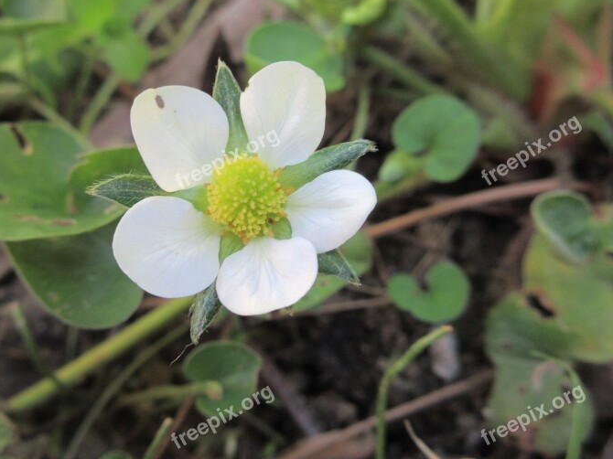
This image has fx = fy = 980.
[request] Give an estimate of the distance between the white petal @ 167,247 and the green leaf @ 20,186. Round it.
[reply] Approx. 3 cm
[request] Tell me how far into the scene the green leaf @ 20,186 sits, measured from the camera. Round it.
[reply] Approx. 11 cm
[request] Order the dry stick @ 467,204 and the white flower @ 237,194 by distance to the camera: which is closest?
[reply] The white flower
